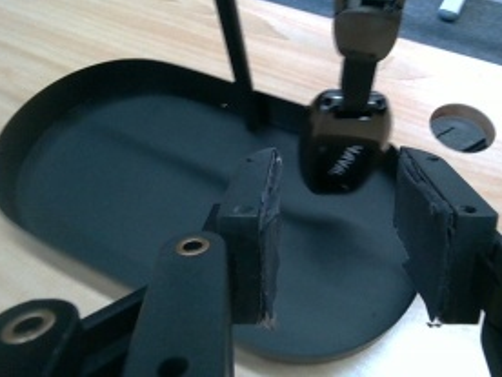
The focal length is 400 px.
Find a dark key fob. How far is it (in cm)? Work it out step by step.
Position in the image: (344, 135)
Edge pixels: (301, 141), (386, 141)
Size in the image = 386 − 301 = 85 px
Actual size ≈ 4.5 cm
Distance from the camera = focal length × actual size ÷ size in the image = 400 × 4.5 ÷ 85 = 21.2 cm
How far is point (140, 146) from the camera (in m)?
0.298
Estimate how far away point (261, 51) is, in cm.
36.4
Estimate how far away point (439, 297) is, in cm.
8.0
